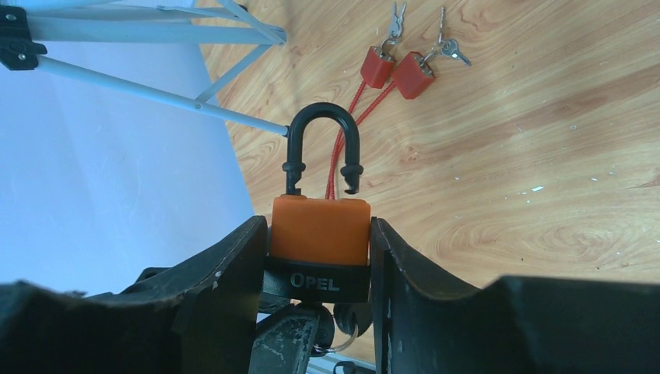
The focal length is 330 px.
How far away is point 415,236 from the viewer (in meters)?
0.379

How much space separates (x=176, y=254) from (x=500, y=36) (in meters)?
0.611

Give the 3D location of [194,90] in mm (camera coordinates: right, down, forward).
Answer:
(-284, -202, 714)

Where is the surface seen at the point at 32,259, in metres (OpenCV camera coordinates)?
(-0.457, 0.116, 0.514)

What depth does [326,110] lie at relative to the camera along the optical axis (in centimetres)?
14.5

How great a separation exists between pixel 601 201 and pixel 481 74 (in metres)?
0.133

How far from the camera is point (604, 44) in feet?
0.718

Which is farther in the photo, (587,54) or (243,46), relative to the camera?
(243,46)

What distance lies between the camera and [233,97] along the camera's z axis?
0.636 m

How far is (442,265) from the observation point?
0.360 m

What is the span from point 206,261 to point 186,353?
0.099ft

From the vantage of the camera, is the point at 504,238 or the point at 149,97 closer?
the point at 504,238

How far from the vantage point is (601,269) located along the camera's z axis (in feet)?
0.819

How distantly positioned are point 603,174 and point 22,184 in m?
0.740

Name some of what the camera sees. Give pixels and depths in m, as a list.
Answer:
- orange padlock (319, 234): 0.137 m
- black shackle (321, 110): 0.145 m

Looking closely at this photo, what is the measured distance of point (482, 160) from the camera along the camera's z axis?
0.985ft

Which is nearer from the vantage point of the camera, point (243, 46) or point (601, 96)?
point (601, 96)

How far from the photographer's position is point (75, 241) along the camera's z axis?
0.548 meters
